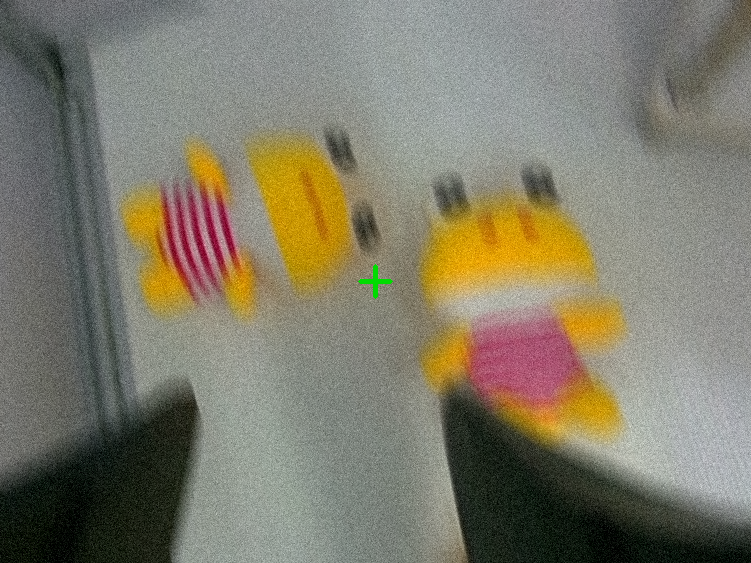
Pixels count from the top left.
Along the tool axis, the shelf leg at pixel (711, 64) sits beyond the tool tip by 27.8 centimeters.
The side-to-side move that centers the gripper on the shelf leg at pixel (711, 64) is 24.8 centimeters to the right.
